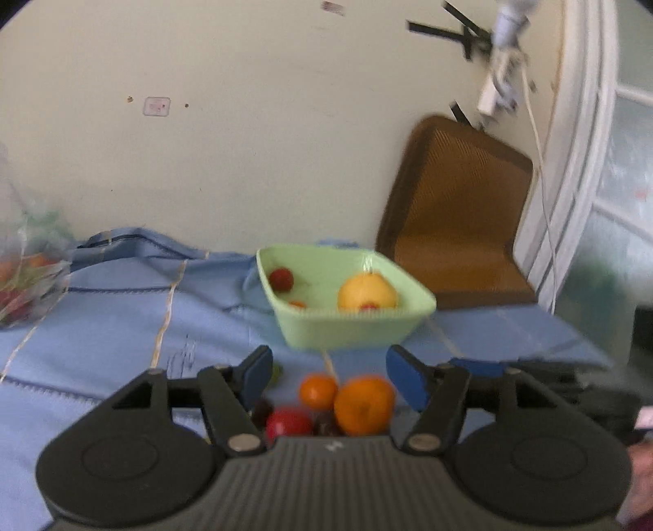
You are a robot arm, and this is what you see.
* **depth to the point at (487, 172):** 47cm
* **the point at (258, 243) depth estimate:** 43cm
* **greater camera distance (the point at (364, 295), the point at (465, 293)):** the point at (465, 293)
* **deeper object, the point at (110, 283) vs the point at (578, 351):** the point at (578, 351)
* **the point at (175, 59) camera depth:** 25cm
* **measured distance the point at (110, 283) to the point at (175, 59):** 28cm
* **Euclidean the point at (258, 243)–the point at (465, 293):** 33cm
